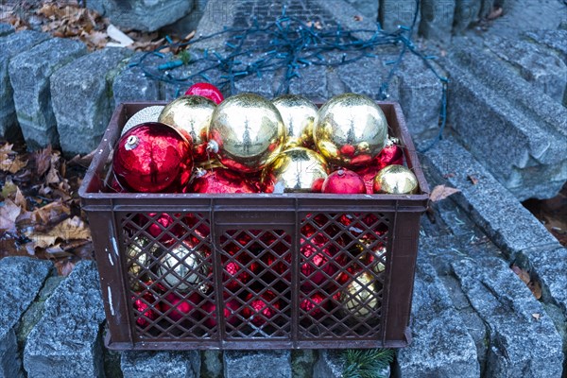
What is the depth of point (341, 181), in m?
1.416
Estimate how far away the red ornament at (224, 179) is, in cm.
149.6
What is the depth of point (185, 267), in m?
1.454
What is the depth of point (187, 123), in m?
1.598
